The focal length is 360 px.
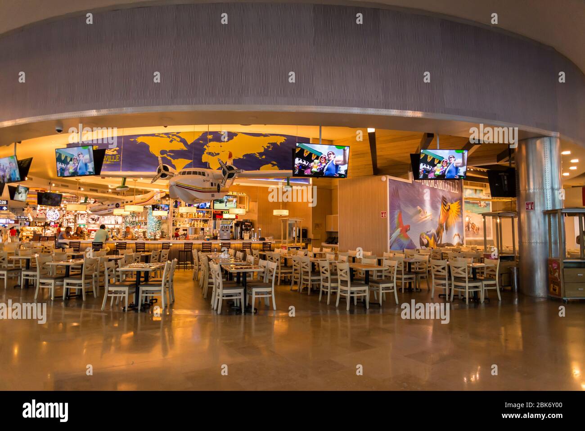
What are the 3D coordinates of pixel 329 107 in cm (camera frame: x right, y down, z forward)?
(60, -173, 572)

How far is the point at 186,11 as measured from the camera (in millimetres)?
5918

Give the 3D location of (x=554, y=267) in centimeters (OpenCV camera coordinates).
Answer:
(510, 102, 694)

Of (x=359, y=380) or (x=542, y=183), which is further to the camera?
(x=542, y=183)

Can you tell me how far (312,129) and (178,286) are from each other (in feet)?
22.6

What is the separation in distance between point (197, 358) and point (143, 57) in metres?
4.87

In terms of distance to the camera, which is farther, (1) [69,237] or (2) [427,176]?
(1) [69,237]

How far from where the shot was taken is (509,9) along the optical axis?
596 cm

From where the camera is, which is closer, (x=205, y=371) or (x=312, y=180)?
(x=205, y=371)

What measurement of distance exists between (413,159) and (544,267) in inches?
136

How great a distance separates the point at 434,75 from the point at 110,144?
9.87 meters

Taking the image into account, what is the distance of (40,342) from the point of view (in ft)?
13.8

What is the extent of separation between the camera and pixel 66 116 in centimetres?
605

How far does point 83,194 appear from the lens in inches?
824

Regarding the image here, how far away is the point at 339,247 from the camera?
39.3 ft

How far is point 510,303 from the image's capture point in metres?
6.65

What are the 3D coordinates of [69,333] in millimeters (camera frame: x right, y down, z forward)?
(-2906, 1531, 4648)

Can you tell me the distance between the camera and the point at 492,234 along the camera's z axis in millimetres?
19656

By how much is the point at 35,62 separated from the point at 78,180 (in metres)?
12.5

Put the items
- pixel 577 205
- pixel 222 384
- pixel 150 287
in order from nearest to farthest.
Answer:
pixel 222 384
pixel 150 287
pixel 577 205

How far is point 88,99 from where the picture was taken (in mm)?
6012

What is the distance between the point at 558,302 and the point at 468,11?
555 cm

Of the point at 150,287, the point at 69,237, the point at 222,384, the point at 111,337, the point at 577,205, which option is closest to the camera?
the point at 222,384
